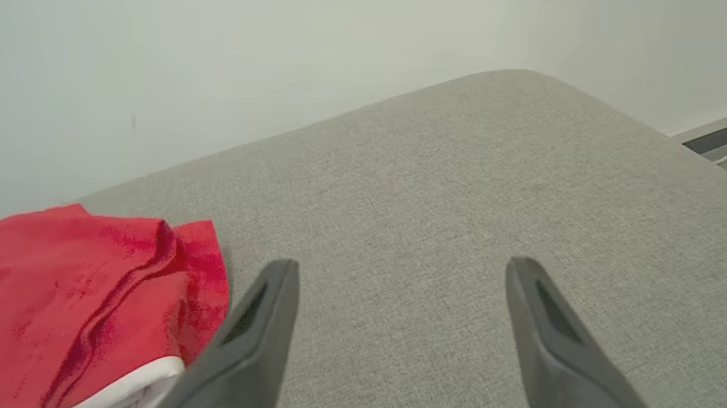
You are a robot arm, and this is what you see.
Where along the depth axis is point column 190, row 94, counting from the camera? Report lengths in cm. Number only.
61.1
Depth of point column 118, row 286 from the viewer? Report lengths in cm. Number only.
25.6
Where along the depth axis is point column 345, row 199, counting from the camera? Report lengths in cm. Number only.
36.9
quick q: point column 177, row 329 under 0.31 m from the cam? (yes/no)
yes
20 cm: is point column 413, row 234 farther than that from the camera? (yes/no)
yes
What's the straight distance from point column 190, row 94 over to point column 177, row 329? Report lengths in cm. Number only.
41.9
